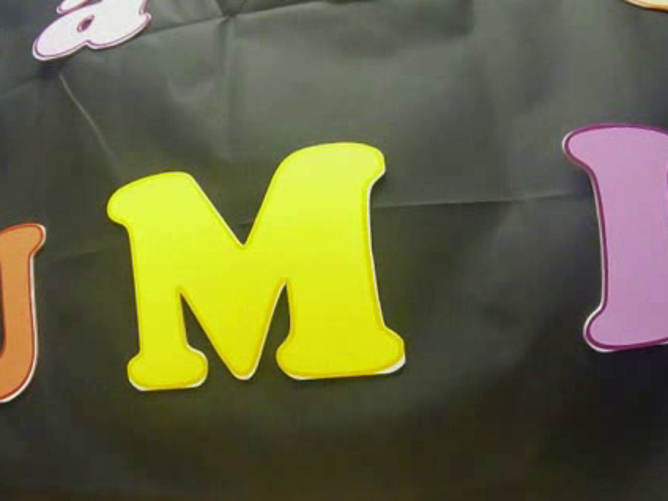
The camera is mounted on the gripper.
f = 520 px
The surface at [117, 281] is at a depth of 62 cm.
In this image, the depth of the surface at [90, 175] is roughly 65 cm.
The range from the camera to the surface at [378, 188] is 59 cm.
